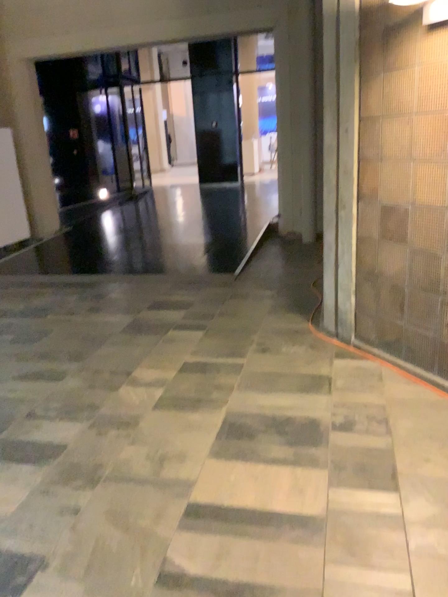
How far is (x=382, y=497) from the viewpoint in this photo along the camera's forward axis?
2.13 meters

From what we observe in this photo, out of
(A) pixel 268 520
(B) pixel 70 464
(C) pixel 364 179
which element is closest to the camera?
(A) pixel 268 520

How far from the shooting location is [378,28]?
2885 mm

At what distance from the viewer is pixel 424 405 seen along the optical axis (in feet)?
9.07

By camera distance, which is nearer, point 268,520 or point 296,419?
point 268,520

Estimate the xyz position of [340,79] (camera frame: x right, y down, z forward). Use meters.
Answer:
(0.76, -1.37, 3.21)

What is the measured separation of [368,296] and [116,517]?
84.9 inches

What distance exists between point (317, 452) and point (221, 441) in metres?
0.49

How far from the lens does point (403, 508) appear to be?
6.77 feet

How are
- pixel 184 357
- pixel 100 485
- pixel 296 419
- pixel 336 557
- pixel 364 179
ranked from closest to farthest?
pixel 336 557
pixel 100 485
pixel 296 419
pixel 364 179
pixel 184 357

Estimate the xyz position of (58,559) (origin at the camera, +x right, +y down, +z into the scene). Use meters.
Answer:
(-0.65, 1.06, 1.96)

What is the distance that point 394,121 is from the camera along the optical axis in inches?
114

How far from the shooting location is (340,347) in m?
3.56

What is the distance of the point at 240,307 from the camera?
471cm

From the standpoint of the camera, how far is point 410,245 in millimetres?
3004

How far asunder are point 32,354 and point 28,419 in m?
1.03

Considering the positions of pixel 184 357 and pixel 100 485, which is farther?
pixel 184 357

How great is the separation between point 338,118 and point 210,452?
226 cm

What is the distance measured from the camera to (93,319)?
446cm

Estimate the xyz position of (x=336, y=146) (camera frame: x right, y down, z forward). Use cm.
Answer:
(77, -99, 340)

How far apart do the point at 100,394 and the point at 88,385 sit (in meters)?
0.18

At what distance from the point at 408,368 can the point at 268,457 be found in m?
1.18

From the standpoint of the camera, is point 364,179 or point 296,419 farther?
point 364,179
